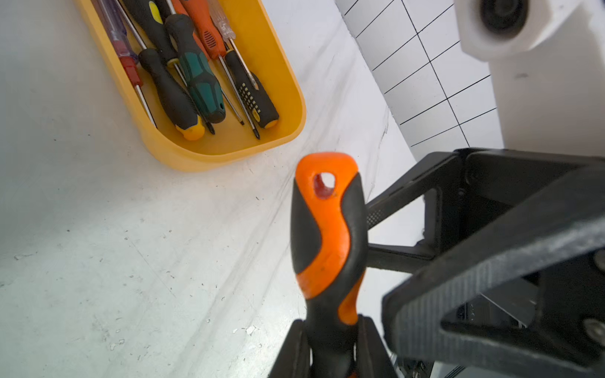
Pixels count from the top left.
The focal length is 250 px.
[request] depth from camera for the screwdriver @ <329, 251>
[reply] I'd estimate 0.070 m.
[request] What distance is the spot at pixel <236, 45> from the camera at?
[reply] Around 0.313 m.
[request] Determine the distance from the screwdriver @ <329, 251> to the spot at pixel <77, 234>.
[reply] 0.221 m
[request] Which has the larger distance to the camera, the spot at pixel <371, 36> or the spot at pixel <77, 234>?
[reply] the spot at pixel <371, 36>
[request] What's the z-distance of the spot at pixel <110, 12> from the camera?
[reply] Its depth is about 0.228 m.
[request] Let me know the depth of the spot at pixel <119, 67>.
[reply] 0.184 m, roughly.
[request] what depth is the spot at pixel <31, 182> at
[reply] 0.198 m or so.
